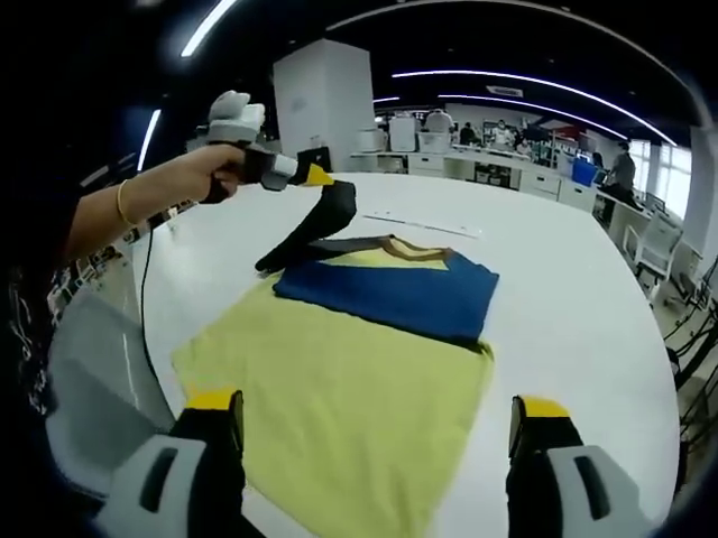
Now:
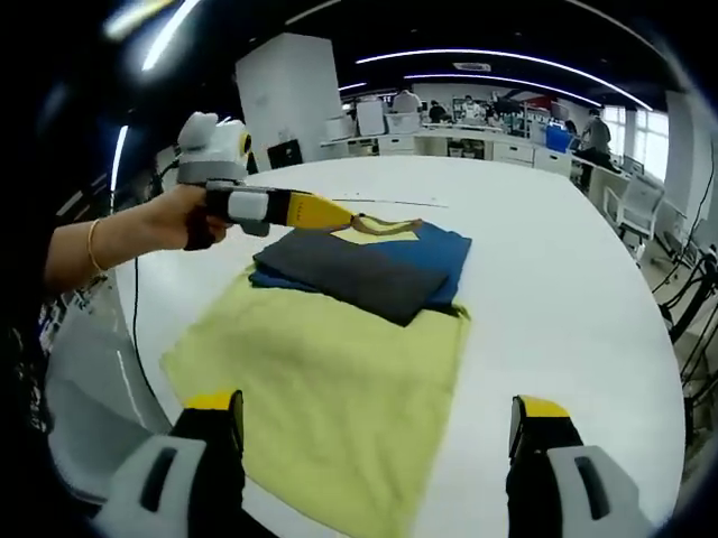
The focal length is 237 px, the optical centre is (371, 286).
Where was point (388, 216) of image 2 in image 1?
[418, 241]
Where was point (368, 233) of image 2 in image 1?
[398, 256]
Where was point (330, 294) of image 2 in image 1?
[355, 313]
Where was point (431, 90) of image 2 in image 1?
[463, 111]
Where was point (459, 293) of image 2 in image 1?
[484, 330]
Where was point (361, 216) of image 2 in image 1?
[391, 238]
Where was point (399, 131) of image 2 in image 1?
[430, 150]
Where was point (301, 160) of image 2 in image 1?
[330, 169]
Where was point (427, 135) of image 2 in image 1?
[457, 157]
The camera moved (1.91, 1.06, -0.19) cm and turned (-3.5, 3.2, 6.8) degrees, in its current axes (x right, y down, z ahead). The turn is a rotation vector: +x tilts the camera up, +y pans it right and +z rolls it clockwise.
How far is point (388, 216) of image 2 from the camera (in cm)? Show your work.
In image 1: (418, 241)
Lens distortion: small
With the camera's turn undone = (418, 241) rotated by (3.5, -3.2, -6.8) degrees = (398, 222)
Parallax in x = 398 - 388 = 10 px
Pixels from centre = 398 - 371 = 27 px
Depth = (focal length * move right - pixels from centre * move ahead) / parallax = (237 * 1.91 - 27 * (-0.19)) / 10 = (452.67 - (-5.13)) / 10 = 457.8 / 10 = 45.8 cm
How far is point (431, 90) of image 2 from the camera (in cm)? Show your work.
In image 1: (463, 111)
Lens distortion: too large to triangulate
Estimated depth ≈ 439.8 cm
